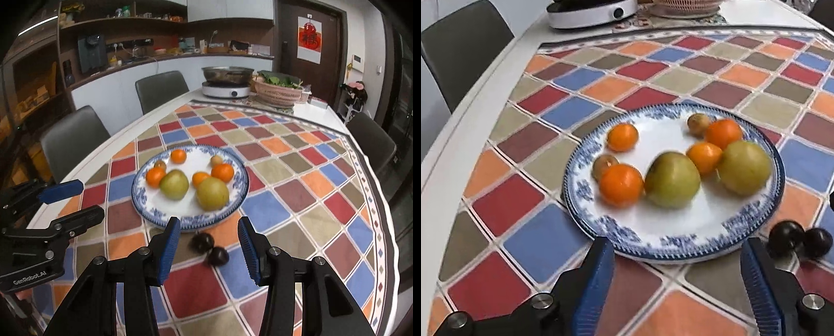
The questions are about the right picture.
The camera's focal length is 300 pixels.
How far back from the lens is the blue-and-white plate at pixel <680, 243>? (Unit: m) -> 0.230 metres.
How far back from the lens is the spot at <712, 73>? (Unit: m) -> 0.455 metres.
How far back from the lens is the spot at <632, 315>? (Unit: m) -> 0.205 metres.
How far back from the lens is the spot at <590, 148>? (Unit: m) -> 0.333 metres.
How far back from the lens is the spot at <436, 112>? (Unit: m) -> 1.041 metres.
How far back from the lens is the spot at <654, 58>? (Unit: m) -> 0.522 metres.
